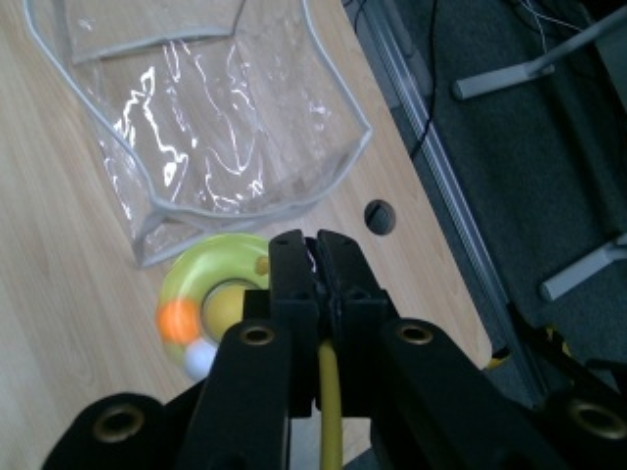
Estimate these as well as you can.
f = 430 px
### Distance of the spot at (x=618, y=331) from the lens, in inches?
66.7 inches

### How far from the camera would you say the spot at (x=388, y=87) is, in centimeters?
145.6 centimeters

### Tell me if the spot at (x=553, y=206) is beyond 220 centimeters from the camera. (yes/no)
no

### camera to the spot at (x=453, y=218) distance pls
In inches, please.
57.7 inches

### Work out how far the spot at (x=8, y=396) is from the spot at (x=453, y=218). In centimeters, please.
133.8 centimeters

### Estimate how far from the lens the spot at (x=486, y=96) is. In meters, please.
1.618 meters

